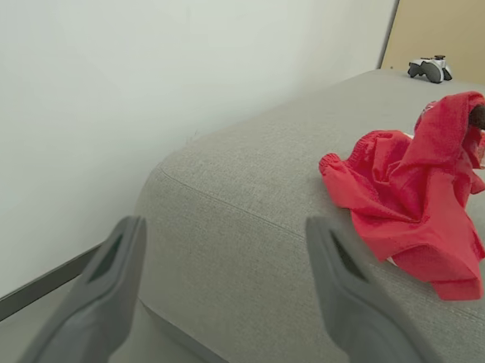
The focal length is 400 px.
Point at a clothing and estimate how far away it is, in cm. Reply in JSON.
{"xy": [405, 182], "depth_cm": 40.0}
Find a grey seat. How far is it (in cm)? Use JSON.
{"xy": [232, 192], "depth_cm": 50.1}
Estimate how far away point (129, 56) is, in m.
0.74
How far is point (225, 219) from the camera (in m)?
0.48
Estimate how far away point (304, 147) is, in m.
0.59
